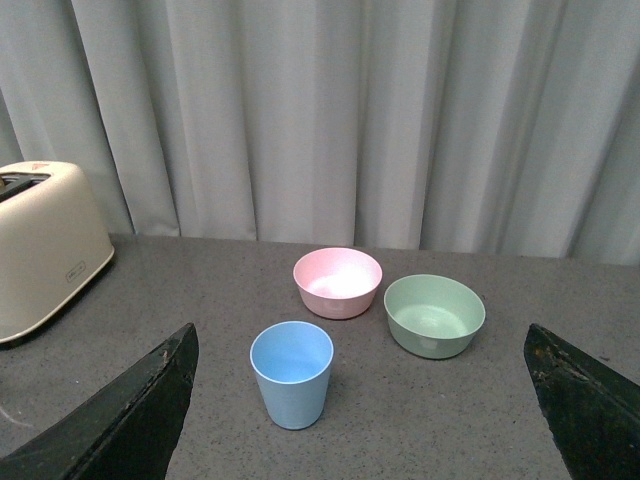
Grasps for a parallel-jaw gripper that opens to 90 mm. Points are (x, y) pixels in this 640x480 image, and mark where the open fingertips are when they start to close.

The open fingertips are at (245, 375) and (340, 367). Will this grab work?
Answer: Yes

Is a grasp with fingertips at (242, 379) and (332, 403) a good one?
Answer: Yes

